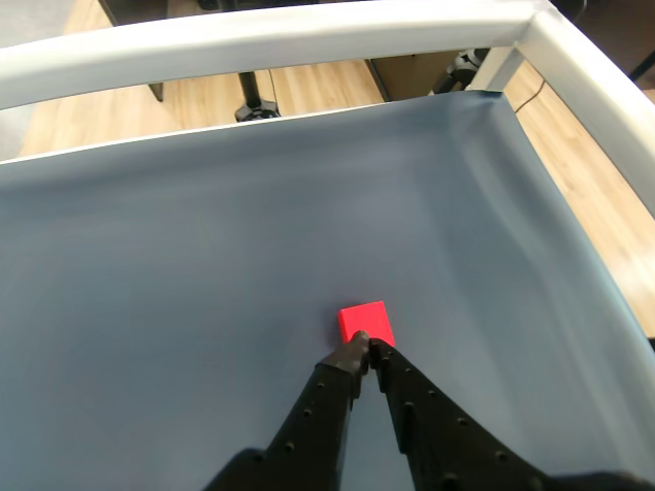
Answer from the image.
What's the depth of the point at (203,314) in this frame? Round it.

17 cm

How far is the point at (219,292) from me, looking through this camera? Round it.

18 cm

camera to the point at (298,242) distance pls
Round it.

19 cm

